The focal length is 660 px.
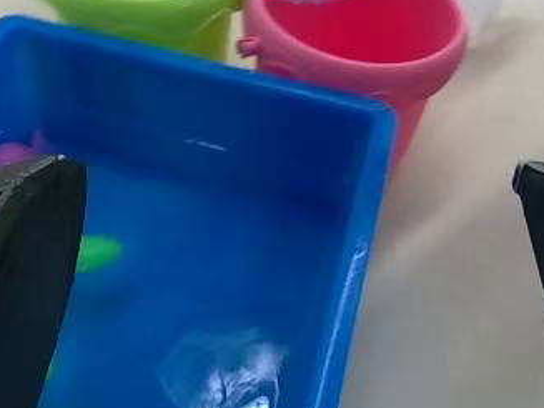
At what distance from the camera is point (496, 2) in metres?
0.47

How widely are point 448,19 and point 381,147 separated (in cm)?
11.1

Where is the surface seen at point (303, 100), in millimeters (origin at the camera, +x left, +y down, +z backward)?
(-14, -46, -291)

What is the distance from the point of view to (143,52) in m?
0.30

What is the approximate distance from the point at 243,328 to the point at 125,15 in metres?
0.16

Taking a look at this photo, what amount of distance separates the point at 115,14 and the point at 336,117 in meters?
0.12

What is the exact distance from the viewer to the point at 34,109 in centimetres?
32.8

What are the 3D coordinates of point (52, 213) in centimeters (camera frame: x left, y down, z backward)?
(2.8, 0.1, -8.4)

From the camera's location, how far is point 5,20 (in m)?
0.30

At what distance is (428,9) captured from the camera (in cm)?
35.8

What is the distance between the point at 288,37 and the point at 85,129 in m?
0.12

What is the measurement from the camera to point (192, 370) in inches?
10.56

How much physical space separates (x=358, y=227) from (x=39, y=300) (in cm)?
17.4

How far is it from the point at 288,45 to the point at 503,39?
0.895 ft

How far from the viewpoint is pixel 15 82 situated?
0.31 meters

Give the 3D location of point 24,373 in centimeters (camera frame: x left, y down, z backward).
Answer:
(2.7, 1.9, -7.5)

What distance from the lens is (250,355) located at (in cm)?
27.6

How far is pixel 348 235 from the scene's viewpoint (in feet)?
0.79
